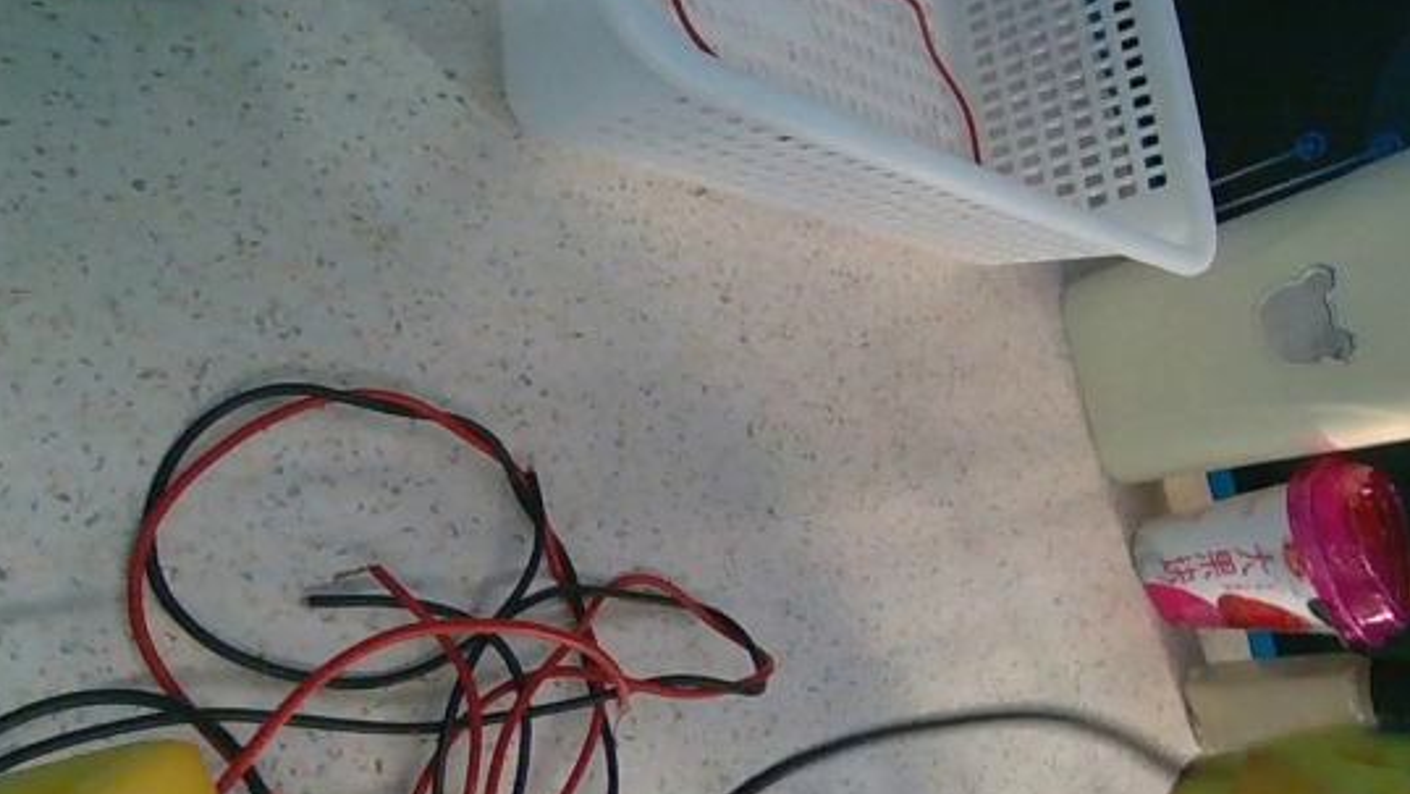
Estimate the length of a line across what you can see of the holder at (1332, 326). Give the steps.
Physical size: about 12.1 cm
Edge pixels: (1293, 198), (1343, 450)
Apparent size = sqrt((1343 - 1293)^2 + (450 - 198)^2) = 257 px
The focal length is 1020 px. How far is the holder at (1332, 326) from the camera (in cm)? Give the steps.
Depth = focal length * physical size / apparent size = 1020 * 12.1 / 257 = 48.0 cm
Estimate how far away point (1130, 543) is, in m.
0.562
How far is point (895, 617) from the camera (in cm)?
42.1
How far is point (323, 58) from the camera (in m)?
0.309
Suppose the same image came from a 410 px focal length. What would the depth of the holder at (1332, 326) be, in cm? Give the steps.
Depth = focal length * physical size / apparent size = 410 * 12.1 / 257 = 19.3 cm
